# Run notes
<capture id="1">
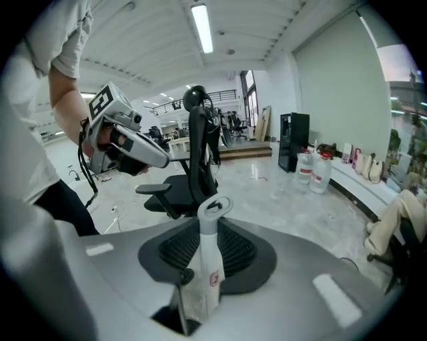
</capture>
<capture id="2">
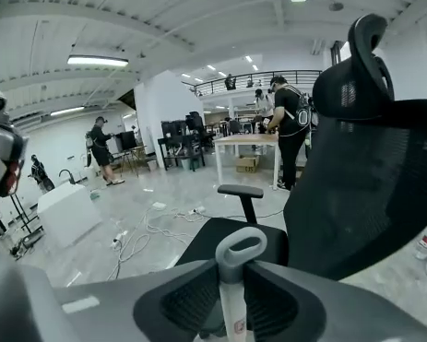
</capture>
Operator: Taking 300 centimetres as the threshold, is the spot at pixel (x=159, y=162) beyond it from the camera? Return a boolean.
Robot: True
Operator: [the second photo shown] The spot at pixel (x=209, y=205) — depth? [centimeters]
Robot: 180 centimetres or so.
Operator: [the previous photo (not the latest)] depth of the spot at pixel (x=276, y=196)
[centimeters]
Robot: 117 centimetres.
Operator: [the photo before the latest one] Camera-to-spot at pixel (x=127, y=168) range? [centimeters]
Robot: It's about 16 centimetres away.
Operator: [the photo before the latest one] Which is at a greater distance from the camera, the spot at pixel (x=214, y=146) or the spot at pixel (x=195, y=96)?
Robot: I think the spot at pixel (x=214, y=146).
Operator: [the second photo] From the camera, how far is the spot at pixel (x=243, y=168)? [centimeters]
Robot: Estimated at 282 centimetres.
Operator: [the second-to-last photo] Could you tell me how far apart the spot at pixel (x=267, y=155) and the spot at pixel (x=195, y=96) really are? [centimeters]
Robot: About 272 centimetres.
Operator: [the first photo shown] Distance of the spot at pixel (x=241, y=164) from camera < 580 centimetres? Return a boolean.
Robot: True
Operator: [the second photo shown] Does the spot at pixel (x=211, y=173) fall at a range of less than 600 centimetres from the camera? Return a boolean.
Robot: True
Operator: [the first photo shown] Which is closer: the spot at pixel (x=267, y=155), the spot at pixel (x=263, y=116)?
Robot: the spot at pixel (x=267, y=155)
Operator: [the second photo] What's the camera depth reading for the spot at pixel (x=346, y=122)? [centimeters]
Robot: About 22 centimetres.
